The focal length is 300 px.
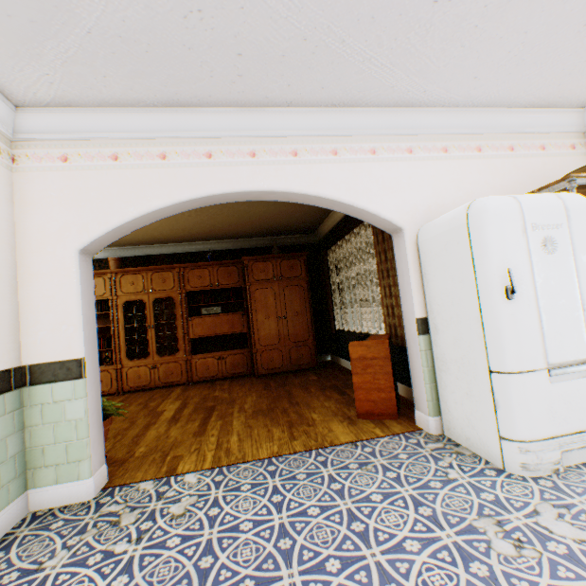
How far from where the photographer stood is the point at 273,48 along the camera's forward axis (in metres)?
2.16

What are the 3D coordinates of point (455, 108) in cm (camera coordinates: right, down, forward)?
(167, -189, 310)

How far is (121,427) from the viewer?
4.13 meters

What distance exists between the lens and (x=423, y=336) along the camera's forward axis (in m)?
2.99

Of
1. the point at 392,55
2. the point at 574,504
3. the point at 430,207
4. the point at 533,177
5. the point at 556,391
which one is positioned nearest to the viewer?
the point at 574,504

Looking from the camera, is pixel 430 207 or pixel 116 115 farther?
pixel 430 207

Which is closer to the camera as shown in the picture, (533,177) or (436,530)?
(436,530)

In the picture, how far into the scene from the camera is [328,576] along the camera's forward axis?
1.51 metres

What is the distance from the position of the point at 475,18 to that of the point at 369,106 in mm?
984

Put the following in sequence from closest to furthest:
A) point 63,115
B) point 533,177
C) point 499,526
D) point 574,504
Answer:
point 499,526
point 574,504
point 63,115
point 533,177

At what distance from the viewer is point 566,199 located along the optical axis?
2.36 metres

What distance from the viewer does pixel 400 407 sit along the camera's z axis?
3747 mm

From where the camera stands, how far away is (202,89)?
247 centimetres

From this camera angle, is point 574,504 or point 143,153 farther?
point 143,153

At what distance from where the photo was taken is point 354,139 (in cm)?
303

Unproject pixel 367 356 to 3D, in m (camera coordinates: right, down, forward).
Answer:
(0.86, 0.73, 3.50)

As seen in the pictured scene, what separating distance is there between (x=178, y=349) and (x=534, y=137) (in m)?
6.94

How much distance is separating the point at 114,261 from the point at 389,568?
695cm

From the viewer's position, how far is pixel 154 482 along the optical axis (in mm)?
2588

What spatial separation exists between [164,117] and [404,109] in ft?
7.53

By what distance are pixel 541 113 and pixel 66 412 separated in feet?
17.9

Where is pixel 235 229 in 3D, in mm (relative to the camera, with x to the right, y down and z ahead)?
(-1251, -1376, 6542)

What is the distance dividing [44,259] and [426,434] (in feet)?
12.4
